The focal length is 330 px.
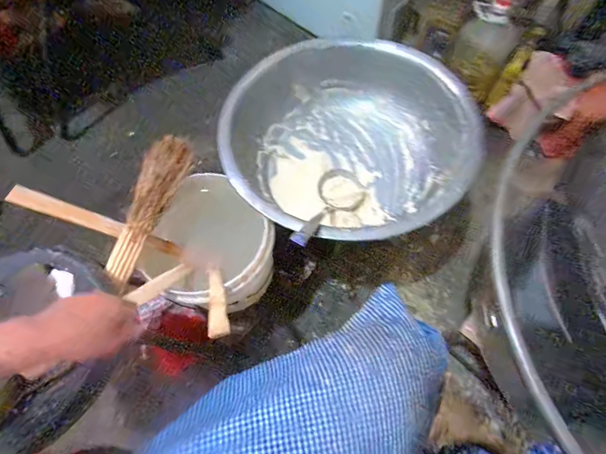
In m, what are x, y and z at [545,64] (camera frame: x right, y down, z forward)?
(0.707, -0.474, 0.975)

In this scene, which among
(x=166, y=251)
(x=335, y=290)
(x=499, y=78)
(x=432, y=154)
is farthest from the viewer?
(x=499, y=78)

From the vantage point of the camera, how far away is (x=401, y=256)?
0.984 meters

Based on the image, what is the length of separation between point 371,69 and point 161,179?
1.906 ft

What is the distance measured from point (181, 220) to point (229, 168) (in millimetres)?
145

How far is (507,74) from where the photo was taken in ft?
3.440

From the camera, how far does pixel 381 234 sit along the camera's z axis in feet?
2.021

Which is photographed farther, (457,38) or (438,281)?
(457,38)

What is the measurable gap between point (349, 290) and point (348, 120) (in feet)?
1.548

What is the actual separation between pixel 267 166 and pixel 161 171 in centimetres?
27.6

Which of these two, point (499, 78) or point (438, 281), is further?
point (499, 78)

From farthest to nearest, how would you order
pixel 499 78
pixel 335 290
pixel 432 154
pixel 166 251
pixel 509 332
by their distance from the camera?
pixel 499 78
pixel 335 290
pixel 432 154
pixel 166 251
pixel 509 332

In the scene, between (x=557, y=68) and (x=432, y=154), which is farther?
(x=557, y=68)

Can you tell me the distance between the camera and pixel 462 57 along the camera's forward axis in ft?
3.640

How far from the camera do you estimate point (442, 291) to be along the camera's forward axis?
3.140 feet

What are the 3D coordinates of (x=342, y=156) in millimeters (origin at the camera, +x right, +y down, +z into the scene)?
(102, -184, 865)

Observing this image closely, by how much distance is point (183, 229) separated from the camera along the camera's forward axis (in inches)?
25.01

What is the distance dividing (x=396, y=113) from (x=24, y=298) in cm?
85.0

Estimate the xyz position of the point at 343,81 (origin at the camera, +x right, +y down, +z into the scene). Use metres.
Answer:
(0.104, -0.377, 0.865)

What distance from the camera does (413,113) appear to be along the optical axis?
0.846 meters

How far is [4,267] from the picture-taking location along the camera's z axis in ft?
1.662

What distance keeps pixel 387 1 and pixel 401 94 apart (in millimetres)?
500

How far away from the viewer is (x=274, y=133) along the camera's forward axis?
86.4 cm
